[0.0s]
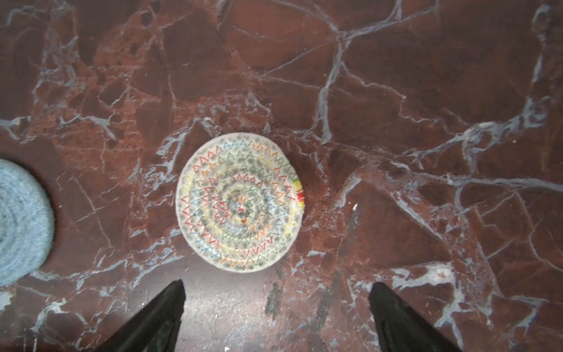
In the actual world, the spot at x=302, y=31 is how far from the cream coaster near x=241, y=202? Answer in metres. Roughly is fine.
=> 0.14 m.
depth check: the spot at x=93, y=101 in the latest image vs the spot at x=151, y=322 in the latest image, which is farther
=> The spot at x=93, y=101 in the latest image.
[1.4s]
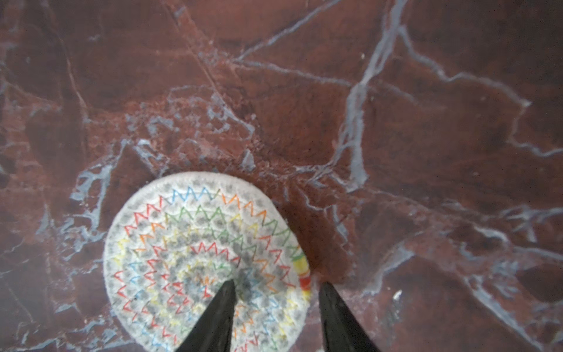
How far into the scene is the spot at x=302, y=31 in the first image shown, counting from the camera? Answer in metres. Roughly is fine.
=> 0.16 m.
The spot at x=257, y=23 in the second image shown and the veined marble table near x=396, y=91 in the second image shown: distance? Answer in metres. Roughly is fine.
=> 0.06 m.
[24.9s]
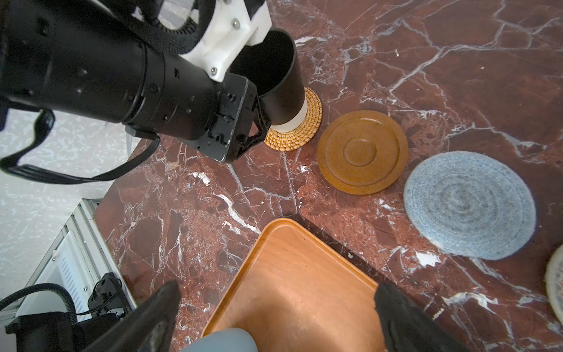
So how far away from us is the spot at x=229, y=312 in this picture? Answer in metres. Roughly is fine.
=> 0.28 m.
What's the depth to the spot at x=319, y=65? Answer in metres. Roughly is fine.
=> 0.33 m.
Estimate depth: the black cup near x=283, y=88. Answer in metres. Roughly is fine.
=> 0.22 m.
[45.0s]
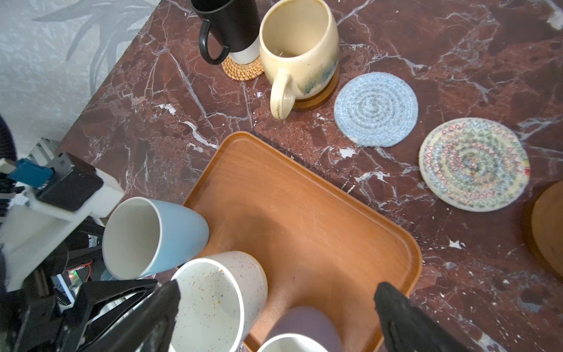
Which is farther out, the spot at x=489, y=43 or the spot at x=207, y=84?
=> The spot at x=207, y=84.
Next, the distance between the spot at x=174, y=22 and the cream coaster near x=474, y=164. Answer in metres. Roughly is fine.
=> 0.59 m.
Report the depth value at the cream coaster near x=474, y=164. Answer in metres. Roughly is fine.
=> 0.23 m.
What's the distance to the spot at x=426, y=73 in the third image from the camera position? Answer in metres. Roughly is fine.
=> 0.26 m.
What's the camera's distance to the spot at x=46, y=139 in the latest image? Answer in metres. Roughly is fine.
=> 0.49 m.
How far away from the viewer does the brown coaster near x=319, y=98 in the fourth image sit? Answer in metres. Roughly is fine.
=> 0.30 m.
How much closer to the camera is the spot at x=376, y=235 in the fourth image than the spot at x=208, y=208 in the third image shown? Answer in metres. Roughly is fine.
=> 0.09 m.
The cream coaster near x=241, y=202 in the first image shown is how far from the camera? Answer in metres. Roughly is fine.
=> 0.16 m.
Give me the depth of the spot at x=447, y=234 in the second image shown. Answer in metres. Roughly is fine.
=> 0.09 m.
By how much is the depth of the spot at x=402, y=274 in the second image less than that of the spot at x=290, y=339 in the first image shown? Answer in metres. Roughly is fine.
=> 0.07 m.
